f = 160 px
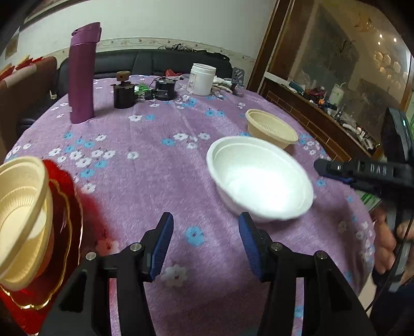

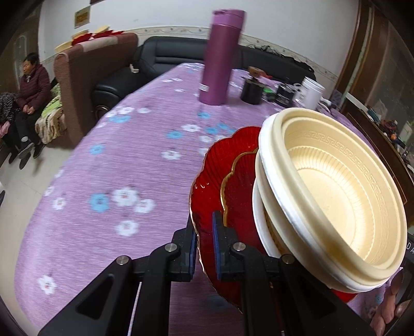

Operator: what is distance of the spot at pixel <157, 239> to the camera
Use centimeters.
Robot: 13.3cm
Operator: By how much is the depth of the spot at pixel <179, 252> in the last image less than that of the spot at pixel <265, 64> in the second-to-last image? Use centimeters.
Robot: 128.3cm
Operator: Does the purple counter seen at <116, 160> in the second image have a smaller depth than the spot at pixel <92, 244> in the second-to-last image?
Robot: no
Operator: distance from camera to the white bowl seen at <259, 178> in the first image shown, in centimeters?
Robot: 23.2cm
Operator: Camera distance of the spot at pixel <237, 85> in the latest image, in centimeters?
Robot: 43.9cm
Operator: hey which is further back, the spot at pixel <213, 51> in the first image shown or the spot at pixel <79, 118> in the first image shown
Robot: the spot at pixel <213, 51> in the first image shown
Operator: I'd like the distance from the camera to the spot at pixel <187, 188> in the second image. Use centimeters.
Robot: 17.5cm
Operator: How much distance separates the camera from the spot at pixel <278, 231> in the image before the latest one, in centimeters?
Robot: 19.2cm
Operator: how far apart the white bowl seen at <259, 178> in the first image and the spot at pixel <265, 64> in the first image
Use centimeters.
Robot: 174.9cm
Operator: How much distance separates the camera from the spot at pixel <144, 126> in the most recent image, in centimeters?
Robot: 22.7cm
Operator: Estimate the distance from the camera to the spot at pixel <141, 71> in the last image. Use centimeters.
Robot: 116.5cm
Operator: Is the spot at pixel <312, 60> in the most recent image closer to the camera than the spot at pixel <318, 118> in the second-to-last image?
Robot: no
